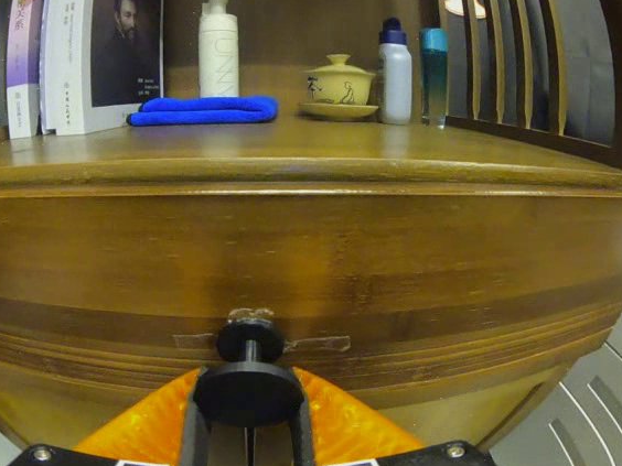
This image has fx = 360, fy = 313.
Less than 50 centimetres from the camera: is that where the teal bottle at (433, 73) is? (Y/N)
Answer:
Y.
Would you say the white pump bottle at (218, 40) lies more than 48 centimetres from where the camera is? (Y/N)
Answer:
N.
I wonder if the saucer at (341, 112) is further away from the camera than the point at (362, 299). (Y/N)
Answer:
Y.
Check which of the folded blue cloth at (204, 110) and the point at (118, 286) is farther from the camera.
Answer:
folded blue cloth at (204, 110)
